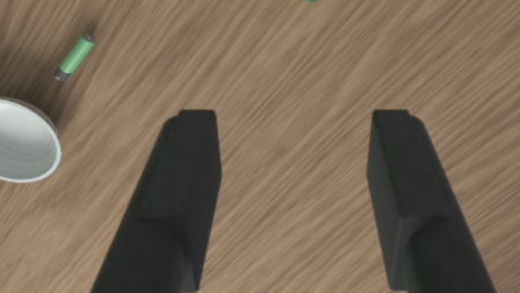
[request] Sideways adjustment for the bowl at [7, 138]? Round it. Say it as you would aloud.
[reply] Twenty-four centimetres left
[request] left or right to line up w/ the battery?
[reply] Left
[request] Checking alignment with point [280, 201]: does the arm go left or right?
[reply] Left
[request] How far does the arm still need to advance before the fingertips are even with the battery? Round it. Say it as you would aloud.
[reply] Twenty-three centimetres
